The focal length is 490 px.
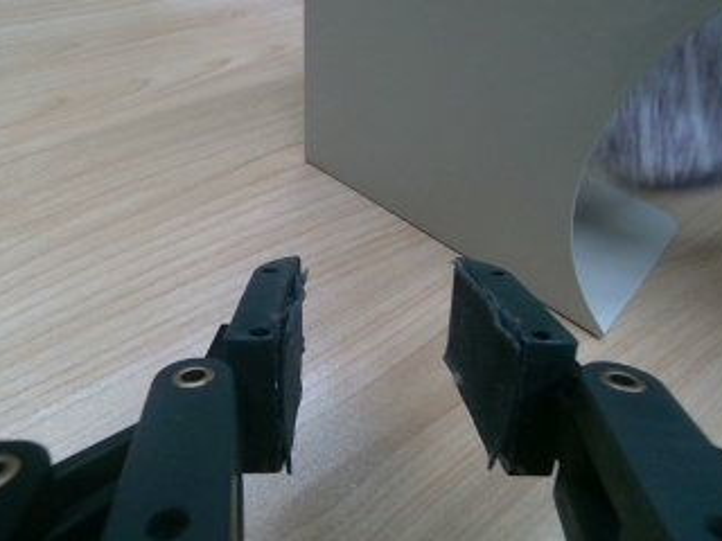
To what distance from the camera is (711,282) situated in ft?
0.618

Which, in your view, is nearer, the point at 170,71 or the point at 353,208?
the point at 353,208

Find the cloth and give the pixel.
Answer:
(709, 102)

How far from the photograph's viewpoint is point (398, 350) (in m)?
0.155

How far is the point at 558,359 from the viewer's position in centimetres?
7.3

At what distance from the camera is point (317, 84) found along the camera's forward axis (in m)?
0.190

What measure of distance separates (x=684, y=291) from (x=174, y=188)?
19.9 centimetres

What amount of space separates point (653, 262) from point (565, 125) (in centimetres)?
8.5

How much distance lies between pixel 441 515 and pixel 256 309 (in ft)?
0.260

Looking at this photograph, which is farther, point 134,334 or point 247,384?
point 134,334

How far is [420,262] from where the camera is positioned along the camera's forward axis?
182 millimetres

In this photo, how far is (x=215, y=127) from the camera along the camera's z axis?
0.231 meters

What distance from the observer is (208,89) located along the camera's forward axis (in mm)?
255

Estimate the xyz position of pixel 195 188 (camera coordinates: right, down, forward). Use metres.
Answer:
(-0.069, -0.034, 0.199)

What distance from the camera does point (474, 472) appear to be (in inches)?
5.15

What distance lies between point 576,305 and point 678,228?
0.079 metres

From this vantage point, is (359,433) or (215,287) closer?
(359,433)

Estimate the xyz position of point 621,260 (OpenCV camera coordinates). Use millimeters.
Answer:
(99, -4, 192)
